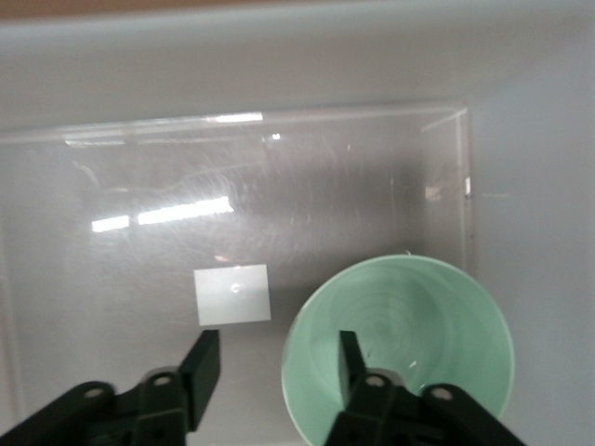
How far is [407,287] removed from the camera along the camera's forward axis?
0.752ft

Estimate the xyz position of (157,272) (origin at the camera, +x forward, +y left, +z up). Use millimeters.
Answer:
(224, 89, -29)

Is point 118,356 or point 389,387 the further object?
point 118,356

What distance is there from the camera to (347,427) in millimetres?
87

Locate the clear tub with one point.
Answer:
(178,209)

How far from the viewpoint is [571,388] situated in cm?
16.2

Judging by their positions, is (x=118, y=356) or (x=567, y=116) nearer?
(x=567, y=116)

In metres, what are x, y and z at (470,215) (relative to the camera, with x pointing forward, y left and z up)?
(0.226, -0.107, 0.008)

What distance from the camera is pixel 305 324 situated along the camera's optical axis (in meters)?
0.226

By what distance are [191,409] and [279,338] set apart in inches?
4.38

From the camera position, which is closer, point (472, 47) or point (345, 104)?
point (472, 47)

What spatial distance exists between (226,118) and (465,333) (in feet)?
0.624

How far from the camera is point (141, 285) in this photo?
0.737 ft

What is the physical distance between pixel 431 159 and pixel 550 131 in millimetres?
70

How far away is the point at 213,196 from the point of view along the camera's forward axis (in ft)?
0.728

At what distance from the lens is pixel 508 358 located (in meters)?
0.183

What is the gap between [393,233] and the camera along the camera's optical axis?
22.7 cm

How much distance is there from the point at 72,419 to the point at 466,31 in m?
0.174
